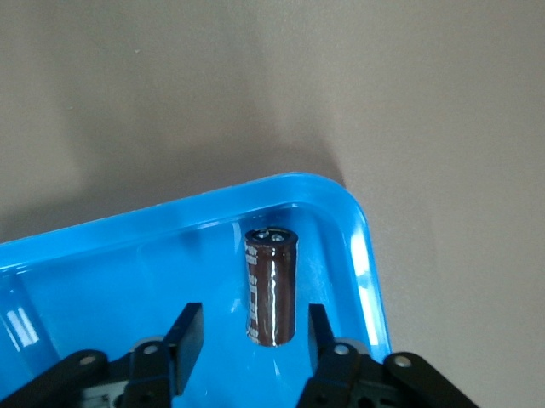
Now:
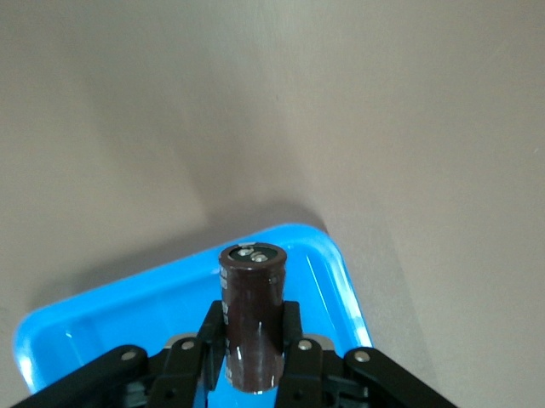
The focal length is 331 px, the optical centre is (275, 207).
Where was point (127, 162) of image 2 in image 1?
[70, 62]
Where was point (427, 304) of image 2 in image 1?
[458, 295]
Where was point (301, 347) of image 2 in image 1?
on the gripper
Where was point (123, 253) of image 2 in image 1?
[63, 194]
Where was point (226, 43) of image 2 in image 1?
out of view
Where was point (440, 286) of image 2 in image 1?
[480, 274]
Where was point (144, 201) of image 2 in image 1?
[94, 123]
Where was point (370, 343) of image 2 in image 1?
[387, 342]
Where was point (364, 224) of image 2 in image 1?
[397, 185]
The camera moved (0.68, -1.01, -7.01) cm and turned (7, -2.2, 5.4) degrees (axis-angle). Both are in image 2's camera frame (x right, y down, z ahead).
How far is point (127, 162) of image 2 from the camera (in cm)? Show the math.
Match in image 1: (70, 62)
Lens distortion: small
Corrected for the turn = (70, 62) rotated by (-7, 2.2, -5.4) degrees = (85, 128)
Shift in x = 85 - 127 = -42 px
Pixels from centre = 85 - 275 = -190 px
Depth = (focal length × move right - pixels from centre × move ahead) / shift = (331 × 0.68 - (-190) × (-7.01)) / (-42) = (225.08 - 1331.9) / (-42) = -1106.82 / (-42) = 26.4 cm
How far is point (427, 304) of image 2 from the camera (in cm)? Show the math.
Match in image 1: (458, 295)
Lens distortion: small
Corrected for the turn = (458, 295) rotated by (-7, 2.2, -5.4) degrees = (492, 323)
Shift in x = 492 - 427 = 65 px
Pixels from centre = 492 - 275 = 217 px
Depth = (focal length × move right - pixels from centre × move ahead) / shift = (331 × 0.68 - 217 × (-7.01)) / 65 = (225.08 - (-1521.17)) / 65 = 1746.25 / 65 = 26.9 cm
